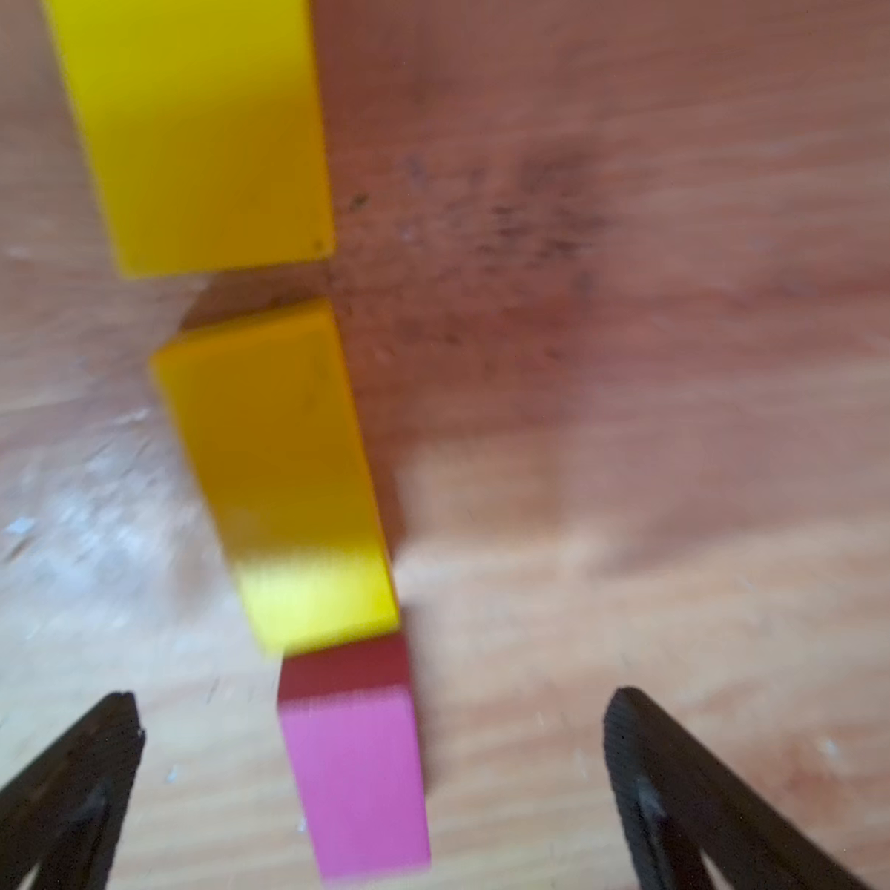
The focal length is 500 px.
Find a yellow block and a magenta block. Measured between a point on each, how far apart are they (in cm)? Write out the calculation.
Yellow block: pixel (190, 78), depth ≈ 6.5 cm
Magenta block: pixel (343, 696), depth ≈ 10.0 cm
Gap across the image ≈ 9.4 cm
Depth gap = 10.0 - 6.5 = 3.5 cm
Distance = sqrt(gap across the image^2 + depth gap^2) = sqrt(9.4^2 + 3.5^2) = 10.0 cm
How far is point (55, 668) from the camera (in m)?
0.116
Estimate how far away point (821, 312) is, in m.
0.097
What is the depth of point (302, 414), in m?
0.081
